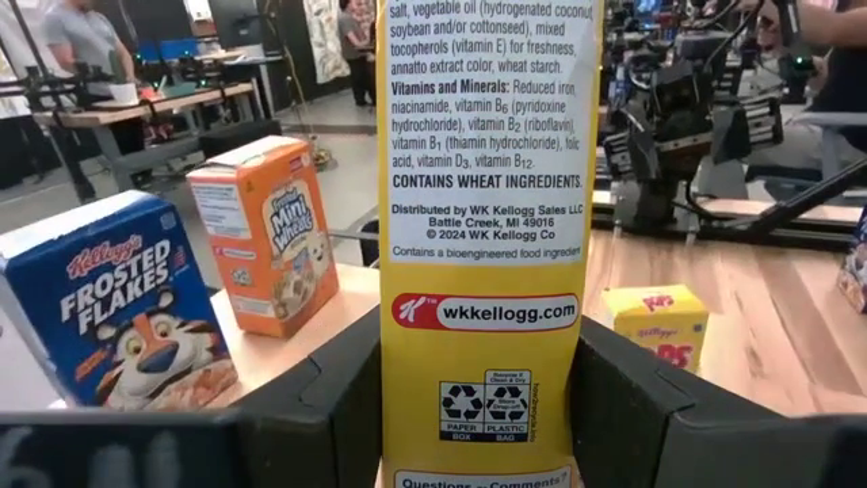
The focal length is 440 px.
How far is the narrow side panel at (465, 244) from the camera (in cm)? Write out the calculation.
Real size ≈ 3.7 cm
Opposite edges: (381, 244), (587, 244)
Size in the image = 587 - 381 = 206 px
Distance from the camera = focal length × real size / size in the image = 440 × 3.7 / 206 = 7.9 cm
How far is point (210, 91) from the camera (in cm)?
321.9
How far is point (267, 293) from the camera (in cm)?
28.8
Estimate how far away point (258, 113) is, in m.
3.734
